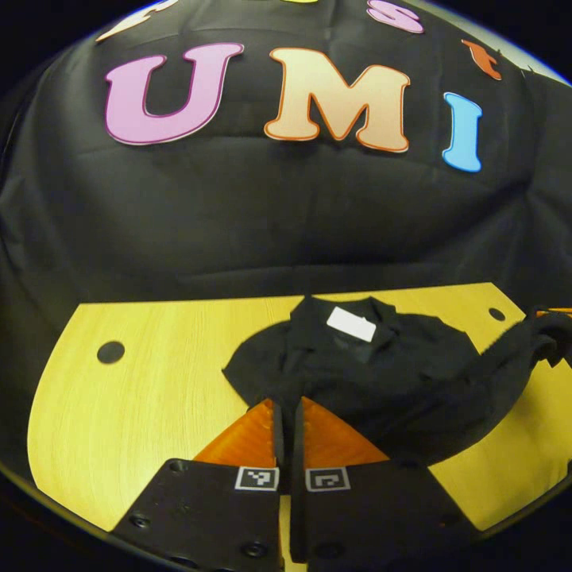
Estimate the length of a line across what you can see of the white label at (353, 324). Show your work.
Real size ≈ 9.1 cm
Edge pixels: (329, 315), (374, 333)
Apparent size = √((374 − 329)² + (333 − 315)²) = 48 px
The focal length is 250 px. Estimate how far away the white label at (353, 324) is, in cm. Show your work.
Depth = focal length × real size ÷ apparent size = 250 × 9.1 ÷ 48 = 47.4 cm
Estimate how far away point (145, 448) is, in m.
0.199
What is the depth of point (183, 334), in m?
0.375
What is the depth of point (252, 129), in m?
0.402
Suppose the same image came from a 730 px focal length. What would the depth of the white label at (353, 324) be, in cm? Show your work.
Depth = focal length × real size ÷ apparent size = 730 × 9.1 ÷ 48 = 138.4 cm
